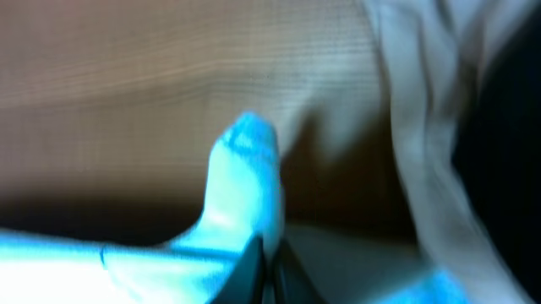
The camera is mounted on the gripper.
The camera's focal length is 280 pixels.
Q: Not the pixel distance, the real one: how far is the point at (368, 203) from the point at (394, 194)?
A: approximately 1.7 cm
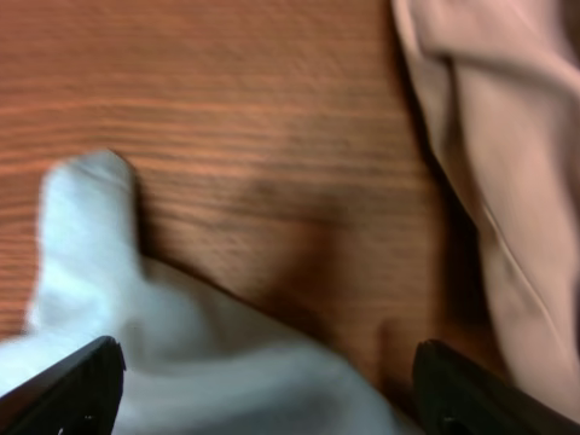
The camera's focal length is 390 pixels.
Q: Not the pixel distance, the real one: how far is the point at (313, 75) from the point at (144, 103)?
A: approximately 5.8 cm
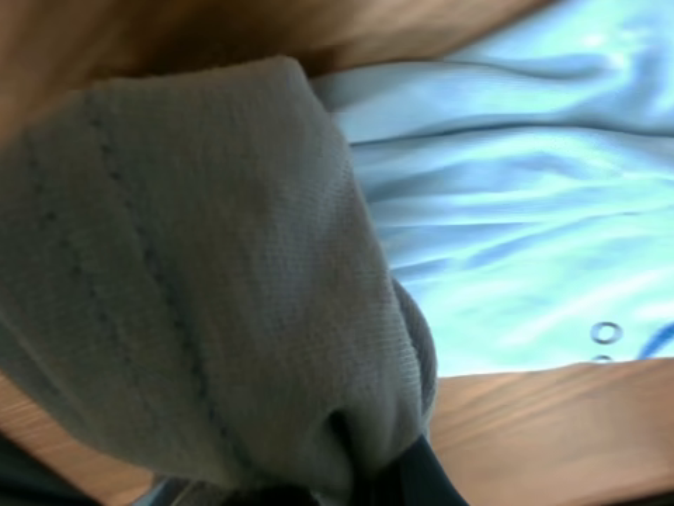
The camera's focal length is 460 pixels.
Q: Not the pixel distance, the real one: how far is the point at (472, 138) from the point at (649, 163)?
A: approximately 6.9 cm
